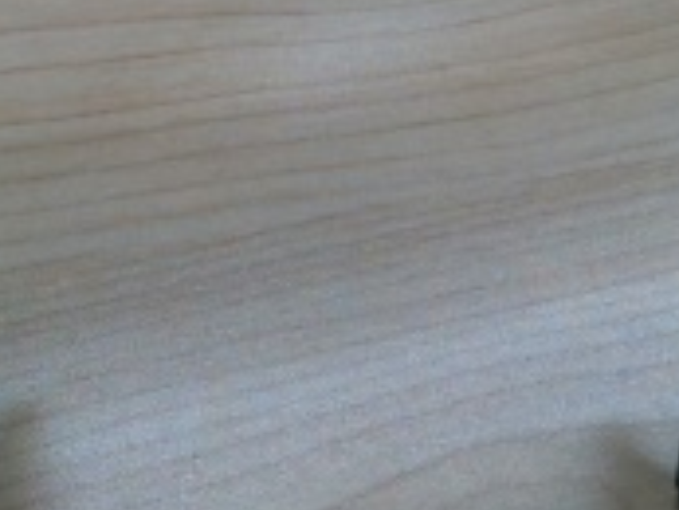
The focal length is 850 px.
- depth reading for pixel [151, 327]: 0.111 metres
- pixel [158, 480] camera depth: 0.101 metres
- which nearer pixel [637, 221] or pixel [343, 488]: pixel [343, 488]
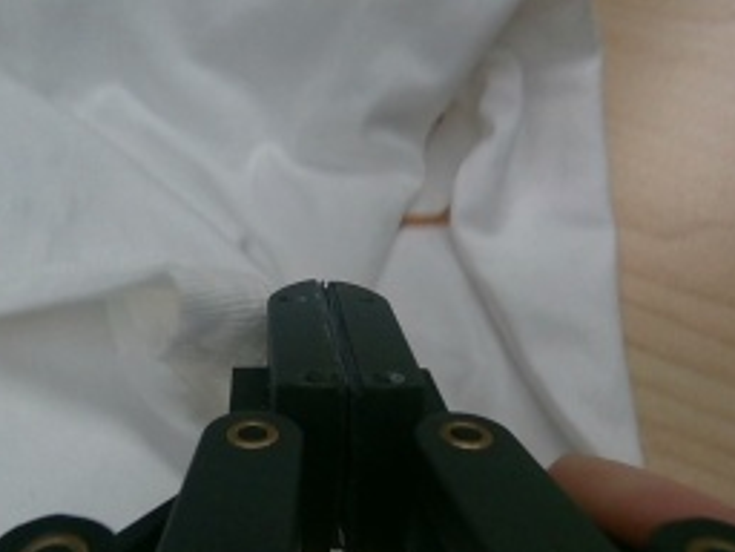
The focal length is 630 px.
- depth reading for pixel [414, 79]: 0.182 metres
- pixel [475, 274] camera depth: 0.171 metres
- which nearer pixel [199, 401] or pixel [457, 30]: pixel [199, 401]
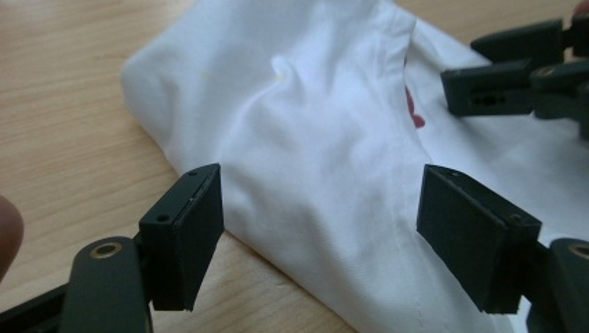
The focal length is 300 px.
- depth reading for pixel [178, 168]: 0.121 metres
- pixel [207, 221] camera depth: 0.084 metres
- which nearer pixel [434, 17] or pixel [571, 81]: pixel [571, 81]
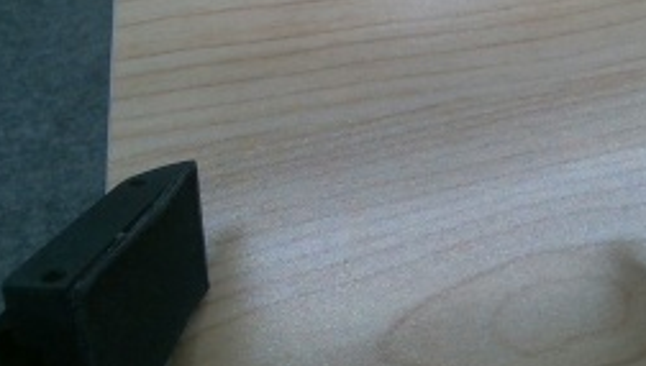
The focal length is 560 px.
- depth reading for pixel [260, 254]: 0.109 metres
- pixel [411, 8] camera depth: 0.131 metres
- which nearer pixel [257, 285] or pixel [8, 60]: pixel [257, 285]
